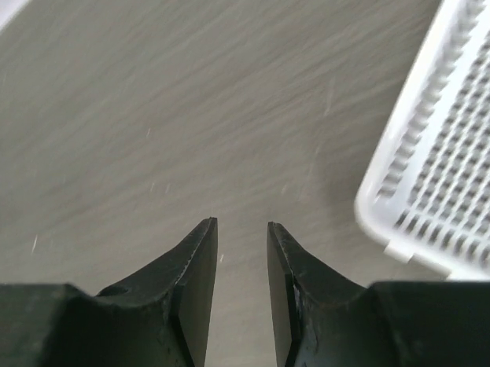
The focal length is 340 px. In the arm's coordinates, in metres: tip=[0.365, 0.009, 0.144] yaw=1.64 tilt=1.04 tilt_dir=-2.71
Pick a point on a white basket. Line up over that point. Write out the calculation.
White basket: pixel (467, 200)
Where the gripper would land: (328, 219)
Gap right in the image ≈ 0.091 m
Gap up in the image ≈ 0.014 m
Image right, in the arm's axes = (cos(yaw), sin(yaw)) = (cos(1.64), sin(1.64)) = (-0.069, 0.998)
Image up, in the arm's axes = (-sin(yaw), cos(yaw)) = (-0.998, -0.069)
Move = gap right × image right + gap up × image up = 0.091 × (-0.069, 0.998) + 0.014 × (-0.998, -0.069) = (-0.020, 0.090) m
Target = tip + move = (0.365, 0.009) + (-0.020, 0.090) = (0.345, 0.099) m
Distance to move = √((-0.020)² + 0.090²) = 0.092 m
Lined up before the move (within 0.02 m)? 0.092 ≥ 0.02, so no
